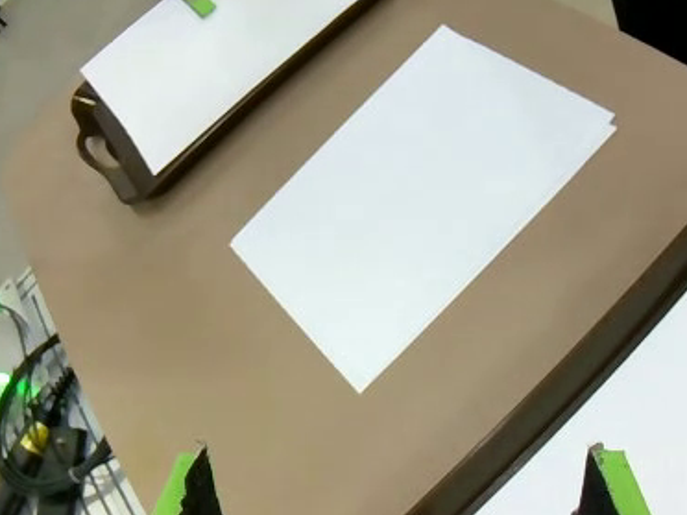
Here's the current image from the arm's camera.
In the real world, how long is the sheet at x=464, y=143, in centimetres?
30.2 centimeters.
What's the depth to the sheet at x=464, y=143, in centimetres?
56.6 centimeters.
